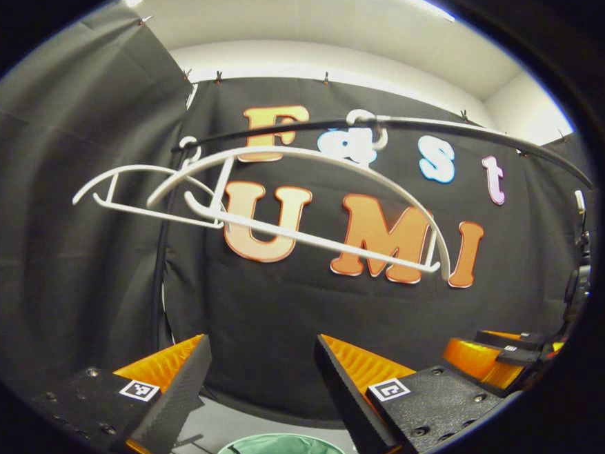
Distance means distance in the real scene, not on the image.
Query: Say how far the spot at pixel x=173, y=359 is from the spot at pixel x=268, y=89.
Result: around 43.6 inches
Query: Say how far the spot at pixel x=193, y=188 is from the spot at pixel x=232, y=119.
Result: around 15.4 inches
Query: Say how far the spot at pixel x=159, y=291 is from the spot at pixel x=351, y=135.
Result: around 41.7 inches
